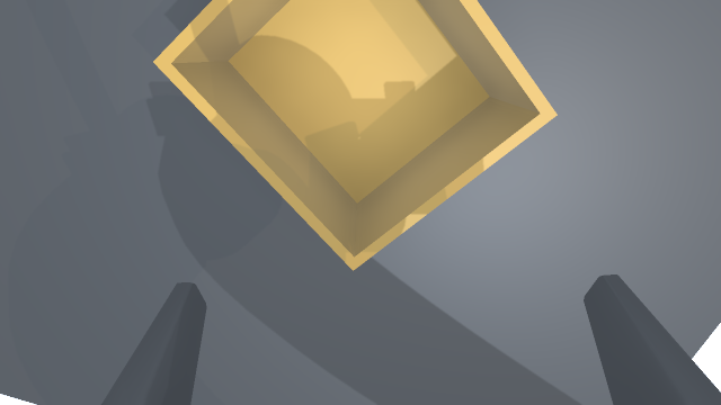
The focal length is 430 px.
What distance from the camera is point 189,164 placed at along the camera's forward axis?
253 millimetres

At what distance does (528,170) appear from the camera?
25.2 cm

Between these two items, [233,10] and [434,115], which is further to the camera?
[434,115]

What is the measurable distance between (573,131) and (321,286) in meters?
0.177

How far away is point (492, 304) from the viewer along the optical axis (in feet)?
0.923

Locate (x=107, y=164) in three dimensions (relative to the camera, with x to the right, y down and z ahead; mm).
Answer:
(-149, -22, 254)

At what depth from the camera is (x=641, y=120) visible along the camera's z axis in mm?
242

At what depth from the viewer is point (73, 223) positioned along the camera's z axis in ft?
0.873

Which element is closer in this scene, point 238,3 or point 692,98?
point 238,3

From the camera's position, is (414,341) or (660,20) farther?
(414,341)

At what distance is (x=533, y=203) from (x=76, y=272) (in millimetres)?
290

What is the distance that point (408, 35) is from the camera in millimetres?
226

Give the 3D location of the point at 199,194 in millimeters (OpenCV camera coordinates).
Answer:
(-96, -5, 259)

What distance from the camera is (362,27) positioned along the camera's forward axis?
8.86 inches

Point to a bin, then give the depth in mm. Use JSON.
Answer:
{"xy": [358, 104], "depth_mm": 238}

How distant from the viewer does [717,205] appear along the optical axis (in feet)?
0.846

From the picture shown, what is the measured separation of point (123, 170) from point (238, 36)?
0.113 m

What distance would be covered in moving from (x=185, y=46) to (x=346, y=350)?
0.706 ft
